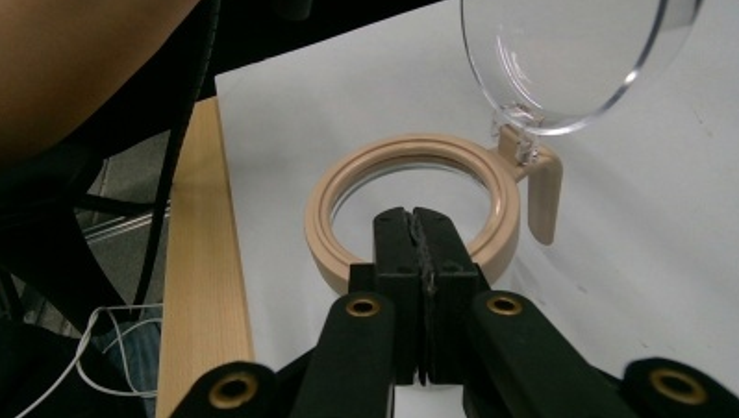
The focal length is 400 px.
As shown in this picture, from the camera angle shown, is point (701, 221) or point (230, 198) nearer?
point (701, 221)

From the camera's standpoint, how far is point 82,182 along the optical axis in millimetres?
367

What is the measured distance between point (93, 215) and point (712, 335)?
1.571 meters

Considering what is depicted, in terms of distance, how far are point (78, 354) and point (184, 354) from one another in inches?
2.53

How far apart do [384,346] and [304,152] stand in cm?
29.1

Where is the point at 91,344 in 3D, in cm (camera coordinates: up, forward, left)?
(-10.5, 31.0, 21.4)

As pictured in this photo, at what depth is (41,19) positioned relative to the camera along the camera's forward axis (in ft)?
0.712

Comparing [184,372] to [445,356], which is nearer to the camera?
[445,356]

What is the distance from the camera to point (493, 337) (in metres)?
0.061

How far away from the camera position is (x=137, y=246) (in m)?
1.217

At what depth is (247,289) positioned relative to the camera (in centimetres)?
25.4

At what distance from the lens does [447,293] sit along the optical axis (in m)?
0.077

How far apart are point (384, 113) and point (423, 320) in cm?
29.3

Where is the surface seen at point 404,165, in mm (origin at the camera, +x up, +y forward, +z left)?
(19, 178, -16)

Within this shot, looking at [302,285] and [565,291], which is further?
[302,285]

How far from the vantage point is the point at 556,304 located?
21.1 cm

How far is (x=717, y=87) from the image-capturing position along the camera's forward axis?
298 millimetres

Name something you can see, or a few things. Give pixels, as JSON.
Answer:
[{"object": "lid", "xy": [573, 54]}]
